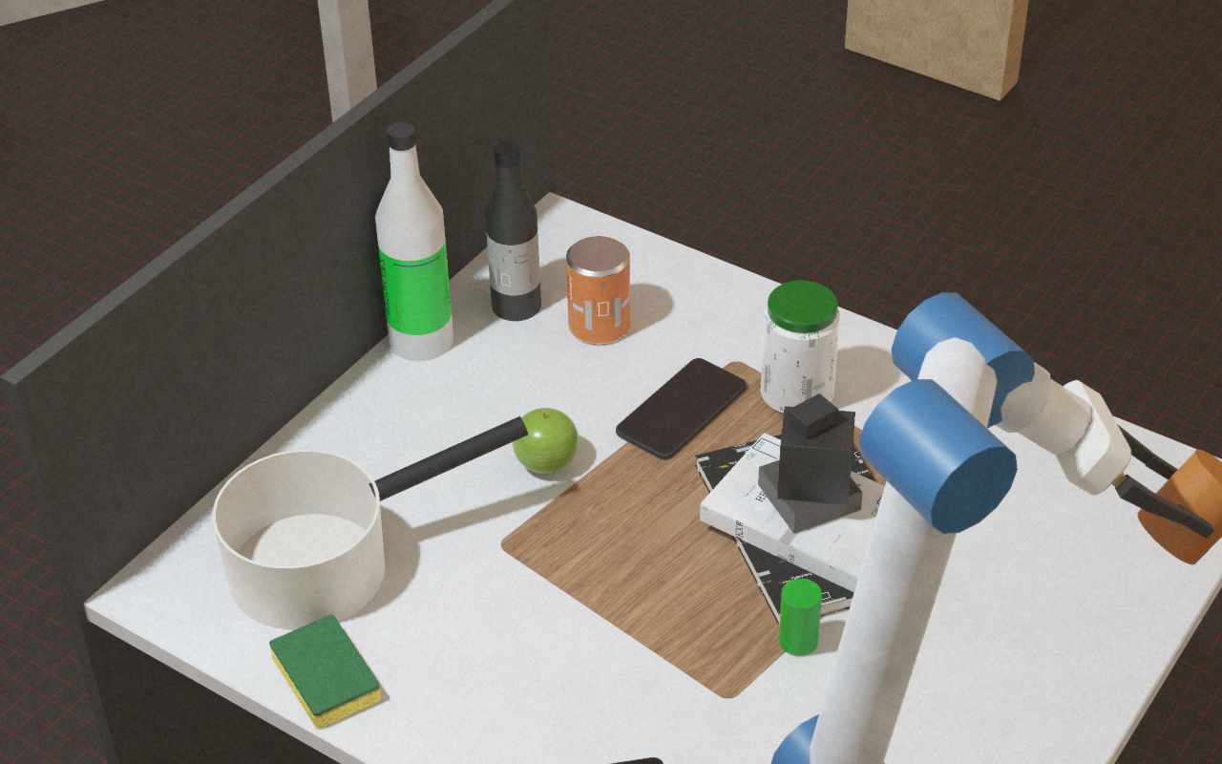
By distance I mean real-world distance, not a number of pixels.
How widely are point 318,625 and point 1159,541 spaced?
83.3cm

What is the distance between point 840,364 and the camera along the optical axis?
7.993 feet

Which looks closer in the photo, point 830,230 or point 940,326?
point 940,326

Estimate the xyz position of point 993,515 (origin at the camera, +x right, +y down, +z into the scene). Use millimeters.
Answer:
(410, 143, 2252)

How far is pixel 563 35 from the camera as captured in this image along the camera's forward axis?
469.2cm

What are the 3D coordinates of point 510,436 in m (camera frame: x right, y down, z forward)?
(-0.105, 0.057, 2.186)

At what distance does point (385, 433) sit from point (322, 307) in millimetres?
158

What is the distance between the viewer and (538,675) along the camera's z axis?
2.095 metres

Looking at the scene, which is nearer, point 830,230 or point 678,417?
point 678,417

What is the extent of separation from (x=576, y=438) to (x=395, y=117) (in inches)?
16.17

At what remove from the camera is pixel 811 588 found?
207.8 cm

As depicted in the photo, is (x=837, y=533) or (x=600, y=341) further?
(x=600, y=341)

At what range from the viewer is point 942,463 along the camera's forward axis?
4.990 feet

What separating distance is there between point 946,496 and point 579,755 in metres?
0.627

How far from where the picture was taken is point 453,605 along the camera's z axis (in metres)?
2.166

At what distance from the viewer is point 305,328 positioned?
233.5cm

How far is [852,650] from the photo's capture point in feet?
5.476
